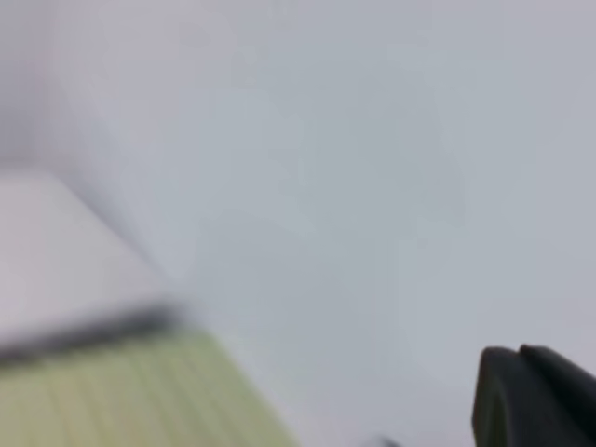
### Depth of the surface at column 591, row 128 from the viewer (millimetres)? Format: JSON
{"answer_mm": 292}

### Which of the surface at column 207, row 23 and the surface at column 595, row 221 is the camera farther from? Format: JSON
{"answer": "surface at column 207, row 23"}

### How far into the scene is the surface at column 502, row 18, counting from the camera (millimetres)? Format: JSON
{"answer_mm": 312}

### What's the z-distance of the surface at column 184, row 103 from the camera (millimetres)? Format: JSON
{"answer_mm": 542}

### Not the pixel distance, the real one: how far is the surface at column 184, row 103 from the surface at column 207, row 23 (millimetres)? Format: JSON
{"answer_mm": 79}

